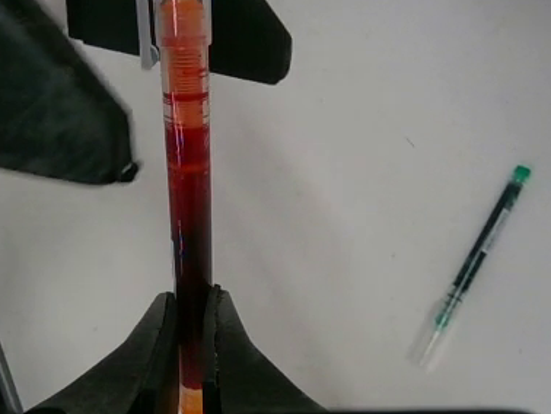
In this image, the depth of point x=289, y=346 is roughly 41.8 cm.
As the crow flies, point x=510, y=140 to point x=467, y=232 is 6.5 cm.
The extra depth of point x=423, y=187 over point x=184, y=309 is 27.3 cm.
Between point x=467, y=232 and point x=98, y=350, the one that comes first in depth is point x=467, y=232.
The photo places point x=526, y=129 at a depth of 38.2 cm.
The z-distance from the camera to point x=510, y=140 is 38.5 cm.
